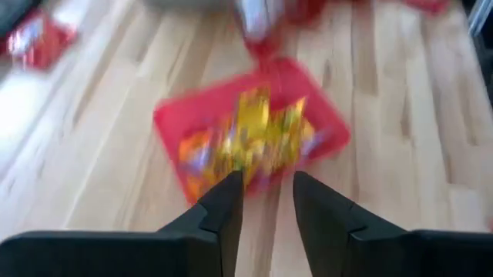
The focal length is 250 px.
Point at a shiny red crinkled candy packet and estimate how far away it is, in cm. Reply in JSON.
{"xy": [40, 39], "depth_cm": 35.0}
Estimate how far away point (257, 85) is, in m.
0.309
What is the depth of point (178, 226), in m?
0.061
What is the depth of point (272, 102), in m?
0.337
